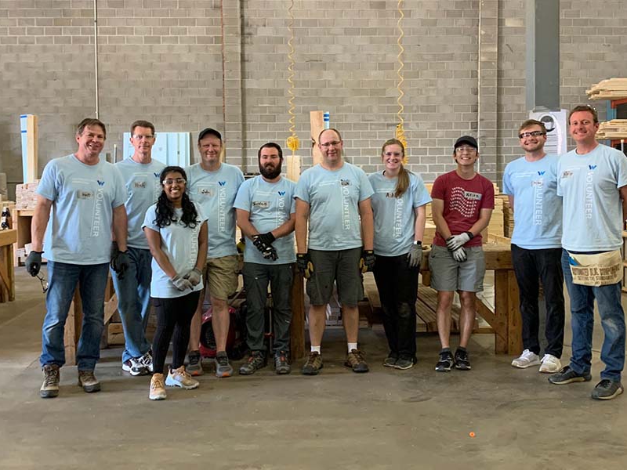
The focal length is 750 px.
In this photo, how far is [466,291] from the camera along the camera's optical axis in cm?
513

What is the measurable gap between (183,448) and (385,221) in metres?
2.14

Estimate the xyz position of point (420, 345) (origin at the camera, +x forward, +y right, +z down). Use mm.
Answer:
(5982, 862, 893)

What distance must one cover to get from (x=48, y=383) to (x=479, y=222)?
296cm

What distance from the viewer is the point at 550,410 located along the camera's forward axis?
416cm

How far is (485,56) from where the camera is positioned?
43.9ft

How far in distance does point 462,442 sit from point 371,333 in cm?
296

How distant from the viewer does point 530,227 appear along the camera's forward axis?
193 inches

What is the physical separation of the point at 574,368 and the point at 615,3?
1088 centimetres

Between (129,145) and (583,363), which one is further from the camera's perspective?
(129,145)

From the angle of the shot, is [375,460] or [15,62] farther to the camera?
[15,62]

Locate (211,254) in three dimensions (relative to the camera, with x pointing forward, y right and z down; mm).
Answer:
(4976, -676, 132)

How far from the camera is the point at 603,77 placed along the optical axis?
1366 cm

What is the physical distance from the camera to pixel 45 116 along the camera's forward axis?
526 inches

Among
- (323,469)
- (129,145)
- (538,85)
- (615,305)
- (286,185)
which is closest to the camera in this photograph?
(323,469)

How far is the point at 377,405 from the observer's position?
432 cm

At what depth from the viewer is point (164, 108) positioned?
1333 centimetres

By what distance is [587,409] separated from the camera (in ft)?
13.6

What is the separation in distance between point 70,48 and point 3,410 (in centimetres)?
1015

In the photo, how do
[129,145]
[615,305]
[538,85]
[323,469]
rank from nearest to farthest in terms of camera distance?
[323,469] < [615,305] < [538,85] < [129,145]

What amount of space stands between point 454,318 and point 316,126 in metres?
5.46

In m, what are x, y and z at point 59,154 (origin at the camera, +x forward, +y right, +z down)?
(13.58, -4.54, -1.44)

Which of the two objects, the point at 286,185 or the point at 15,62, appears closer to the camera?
the point at 286,185
